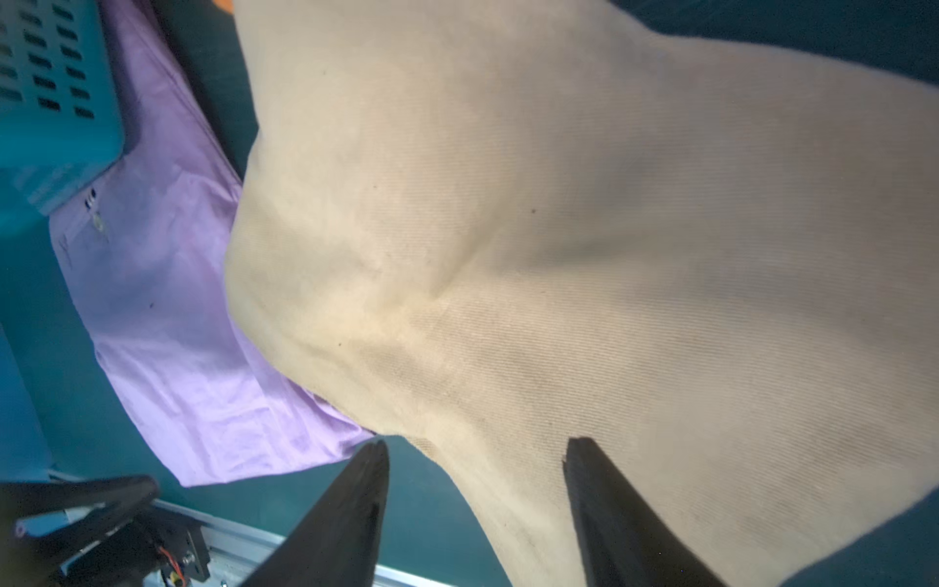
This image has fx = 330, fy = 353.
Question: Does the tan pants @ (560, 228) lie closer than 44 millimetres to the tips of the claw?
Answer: no

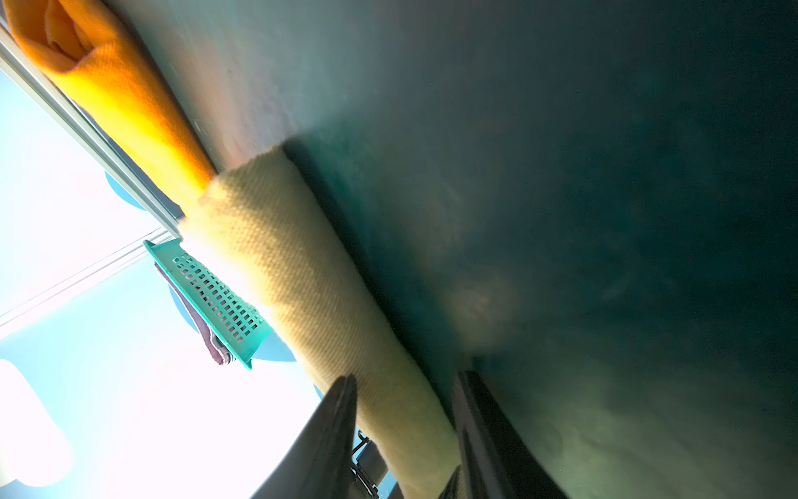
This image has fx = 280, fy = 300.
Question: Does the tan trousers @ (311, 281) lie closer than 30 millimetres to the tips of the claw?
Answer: no

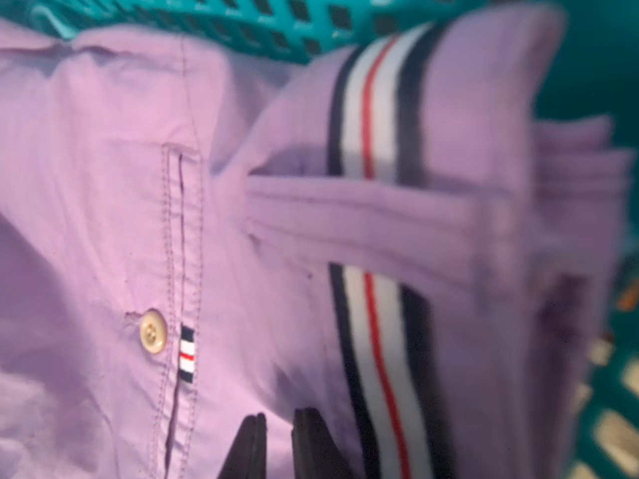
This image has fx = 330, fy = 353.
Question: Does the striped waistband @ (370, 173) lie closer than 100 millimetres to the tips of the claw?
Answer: yes

